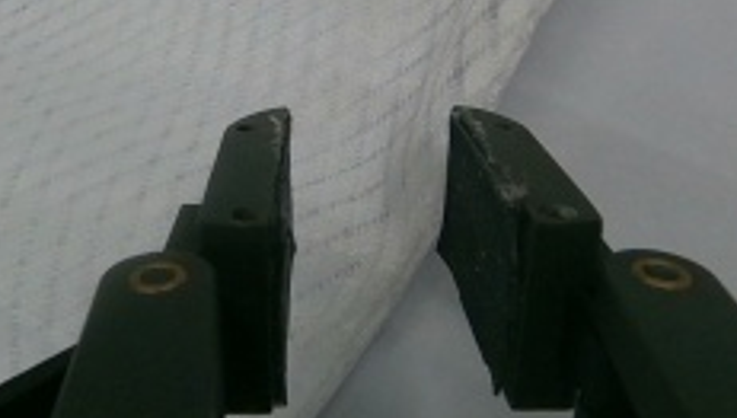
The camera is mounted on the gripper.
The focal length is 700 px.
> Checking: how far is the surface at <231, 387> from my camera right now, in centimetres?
7.7
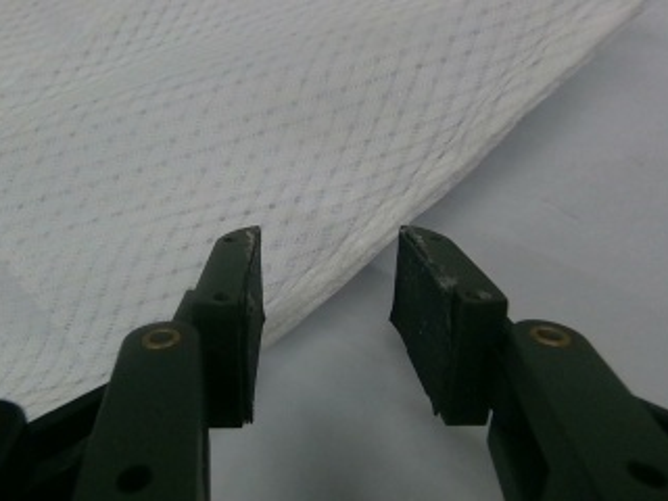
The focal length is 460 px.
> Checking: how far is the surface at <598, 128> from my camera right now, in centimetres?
13.5
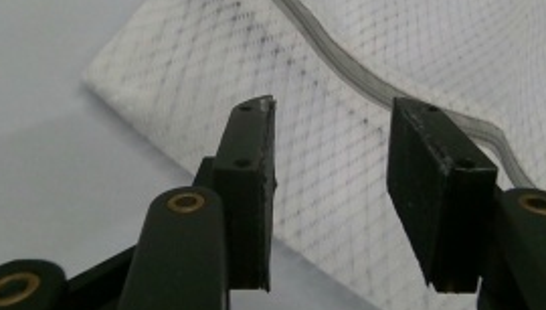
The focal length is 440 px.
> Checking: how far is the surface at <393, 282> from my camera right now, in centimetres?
15.9
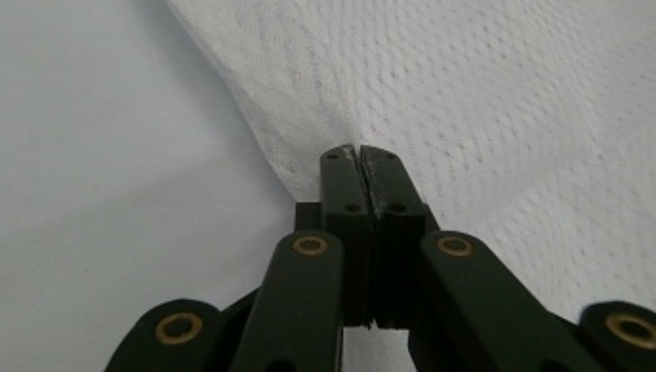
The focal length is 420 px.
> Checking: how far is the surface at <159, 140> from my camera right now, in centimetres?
11.4
